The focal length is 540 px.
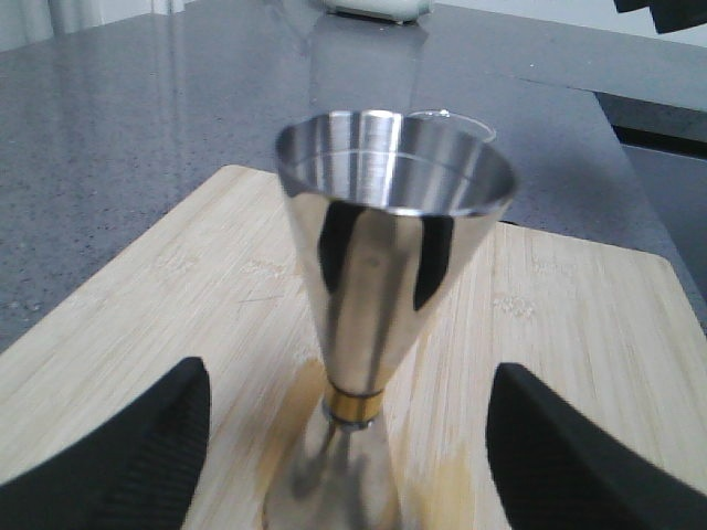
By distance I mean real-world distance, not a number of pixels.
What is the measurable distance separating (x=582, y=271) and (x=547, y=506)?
0.230m

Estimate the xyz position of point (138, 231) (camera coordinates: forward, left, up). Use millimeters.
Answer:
(310, 122, 7)

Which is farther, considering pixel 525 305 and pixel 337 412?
pixel 525 305

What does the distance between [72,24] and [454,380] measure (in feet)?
2.118

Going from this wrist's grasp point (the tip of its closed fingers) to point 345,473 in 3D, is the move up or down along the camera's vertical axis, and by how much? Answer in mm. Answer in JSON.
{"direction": "down", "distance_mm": 27}

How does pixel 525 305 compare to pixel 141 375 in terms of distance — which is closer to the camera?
pixel 141 375

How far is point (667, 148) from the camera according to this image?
0.755 meters

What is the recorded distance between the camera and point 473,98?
62.0cm

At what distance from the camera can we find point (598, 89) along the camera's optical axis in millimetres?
723

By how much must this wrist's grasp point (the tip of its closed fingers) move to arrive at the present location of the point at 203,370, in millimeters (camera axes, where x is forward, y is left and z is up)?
(-10, 29, 8)

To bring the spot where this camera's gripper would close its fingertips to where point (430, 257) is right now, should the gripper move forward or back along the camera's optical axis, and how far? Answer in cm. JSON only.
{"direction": "back", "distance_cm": 2.4}

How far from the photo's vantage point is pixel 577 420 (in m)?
0.090

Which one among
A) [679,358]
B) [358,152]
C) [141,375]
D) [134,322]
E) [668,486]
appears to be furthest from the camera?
[679,358]

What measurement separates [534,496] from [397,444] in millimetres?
97

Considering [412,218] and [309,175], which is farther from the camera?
[309,175]

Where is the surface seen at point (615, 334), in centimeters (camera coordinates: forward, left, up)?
(25.4, -12.1, -4.2)

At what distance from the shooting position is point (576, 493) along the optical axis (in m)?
0.079

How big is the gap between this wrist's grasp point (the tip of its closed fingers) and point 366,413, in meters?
0.019

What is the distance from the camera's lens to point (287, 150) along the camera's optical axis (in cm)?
10.6

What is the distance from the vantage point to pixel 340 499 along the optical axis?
145 mm

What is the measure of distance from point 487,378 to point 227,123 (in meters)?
0.336

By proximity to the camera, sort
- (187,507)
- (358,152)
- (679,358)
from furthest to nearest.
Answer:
(679,358) > (358,152) > (187,507)

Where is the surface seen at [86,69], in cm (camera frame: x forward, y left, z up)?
(53.8, 26.1, 17.0)

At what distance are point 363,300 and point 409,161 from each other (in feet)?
0.124

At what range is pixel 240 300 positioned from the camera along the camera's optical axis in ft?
0.786

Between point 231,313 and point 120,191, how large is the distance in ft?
0.525

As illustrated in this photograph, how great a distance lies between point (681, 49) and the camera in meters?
1.097
